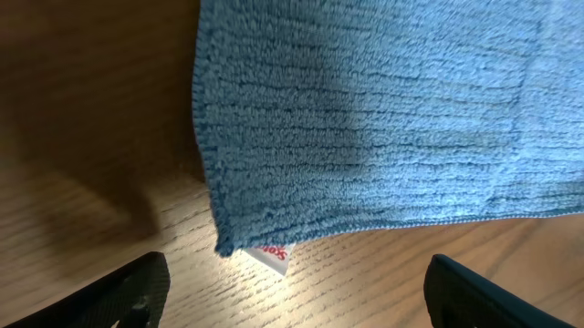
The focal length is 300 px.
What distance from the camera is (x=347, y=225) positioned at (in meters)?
0.117

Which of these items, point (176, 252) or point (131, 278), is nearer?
point (131, 278)

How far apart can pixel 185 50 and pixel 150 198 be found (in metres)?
0.051

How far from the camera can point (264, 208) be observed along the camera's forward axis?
0.101m

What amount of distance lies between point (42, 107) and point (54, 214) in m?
0.034

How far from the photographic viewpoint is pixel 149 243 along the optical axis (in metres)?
0.105

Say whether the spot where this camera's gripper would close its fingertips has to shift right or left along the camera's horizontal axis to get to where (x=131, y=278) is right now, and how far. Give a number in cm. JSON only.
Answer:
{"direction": "left", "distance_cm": 4.1}

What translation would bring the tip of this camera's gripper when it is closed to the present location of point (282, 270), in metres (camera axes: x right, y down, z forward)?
(-0.004, 0.008, 0.022)

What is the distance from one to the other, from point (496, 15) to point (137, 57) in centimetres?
14.6

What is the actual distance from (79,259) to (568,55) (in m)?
0.233

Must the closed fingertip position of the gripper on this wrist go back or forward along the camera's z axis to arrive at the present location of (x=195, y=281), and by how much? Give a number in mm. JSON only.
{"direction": "forward", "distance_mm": 19}

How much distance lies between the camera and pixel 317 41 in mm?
106

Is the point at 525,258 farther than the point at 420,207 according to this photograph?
Yes

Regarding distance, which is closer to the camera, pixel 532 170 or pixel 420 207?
pixel 420 207

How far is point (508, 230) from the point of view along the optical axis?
0.170 metres

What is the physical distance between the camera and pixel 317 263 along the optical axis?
131 millimetres

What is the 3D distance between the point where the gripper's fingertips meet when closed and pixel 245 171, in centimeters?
3.5

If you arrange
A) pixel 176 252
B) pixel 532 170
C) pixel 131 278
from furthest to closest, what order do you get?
pixel 532 170, pixel 176 252, pixel 131 278

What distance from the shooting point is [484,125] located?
0.140 meters

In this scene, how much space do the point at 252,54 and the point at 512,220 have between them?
0.171 m

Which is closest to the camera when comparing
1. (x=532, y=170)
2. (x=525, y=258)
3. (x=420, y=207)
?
(x=420, y=207)

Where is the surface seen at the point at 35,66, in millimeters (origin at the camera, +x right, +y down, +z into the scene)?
(-73, -27, 82)

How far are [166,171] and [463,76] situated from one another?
5.04 inches

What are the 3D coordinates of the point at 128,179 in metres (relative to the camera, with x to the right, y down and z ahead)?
(-0.055, 0.005, 0.098)

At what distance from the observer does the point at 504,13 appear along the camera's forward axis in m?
0.129

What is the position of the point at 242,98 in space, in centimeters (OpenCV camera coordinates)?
(-1.8, -2.2, 10.2)

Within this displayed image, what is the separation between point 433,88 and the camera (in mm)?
126
